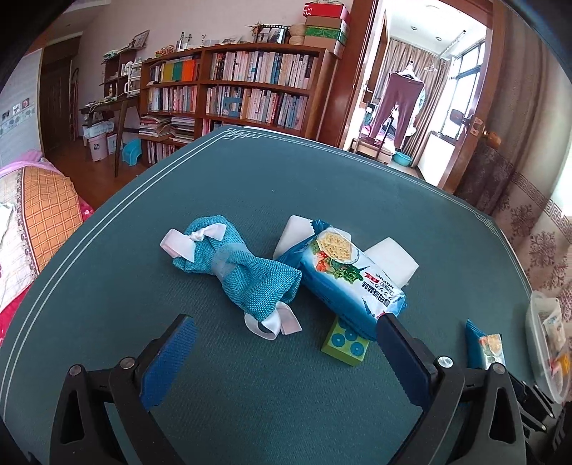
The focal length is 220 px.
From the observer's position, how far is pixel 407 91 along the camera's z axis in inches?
65.00

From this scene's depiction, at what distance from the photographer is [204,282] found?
0.558 feet

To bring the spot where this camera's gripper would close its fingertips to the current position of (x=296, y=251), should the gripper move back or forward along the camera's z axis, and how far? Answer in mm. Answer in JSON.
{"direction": "forward", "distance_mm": 21}

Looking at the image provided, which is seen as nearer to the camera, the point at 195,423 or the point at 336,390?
the point at 195,423

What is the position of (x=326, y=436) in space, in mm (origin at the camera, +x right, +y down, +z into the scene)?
(25, 118, 102)

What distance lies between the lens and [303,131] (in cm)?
107.0

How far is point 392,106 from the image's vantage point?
1.88 metres

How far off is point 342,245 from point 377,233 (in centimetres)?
12.4

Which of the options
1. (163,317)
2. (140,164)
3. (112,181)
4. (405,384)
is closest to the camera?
(405,384)

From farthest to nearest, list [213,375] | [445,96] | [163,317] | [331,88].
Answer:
[445,96]
[331,88]
[163,317]
[213,375]

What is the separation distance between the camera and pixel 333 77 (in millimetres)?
968

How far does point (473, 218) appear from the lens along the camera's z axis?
0.38 m

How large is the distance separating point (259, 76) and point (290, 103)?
0.28 meters

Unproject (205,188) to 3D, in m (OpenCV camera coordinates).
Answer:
(-0.107, -0.081, 0.263)

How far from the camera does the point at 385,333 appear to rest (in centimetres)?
9.7

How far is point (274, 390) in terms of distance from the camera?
12.2cm

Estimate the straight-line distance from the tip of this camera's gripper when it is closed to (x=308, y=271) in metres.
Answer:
0.03

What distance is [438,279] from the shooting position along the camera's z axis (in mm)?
219

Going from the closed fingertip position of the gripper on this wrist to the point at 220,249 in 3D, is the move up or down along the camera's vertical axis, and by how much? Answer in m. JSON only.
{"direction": "up", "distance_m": 0.036}

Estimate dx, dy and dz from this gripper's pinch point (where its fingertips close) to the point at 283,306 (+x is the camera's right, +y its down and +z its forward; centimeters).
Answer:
(-0.3, 0.2, 1.2)

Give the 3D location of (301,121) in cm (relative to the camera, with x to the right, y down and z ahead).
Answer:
(7.6, -73.1, 108.3)

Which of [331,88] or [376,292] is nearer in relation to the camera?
[376,292]

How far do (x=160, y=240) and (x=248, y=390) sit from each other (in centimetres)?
15.8

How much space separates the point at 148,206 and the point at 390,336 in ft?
0.89

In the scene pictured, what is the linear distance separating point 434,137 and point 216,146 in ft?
13.72

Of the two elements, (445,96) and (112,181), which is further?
(445,96)

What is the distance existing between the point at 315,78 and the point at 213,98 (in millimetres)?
739
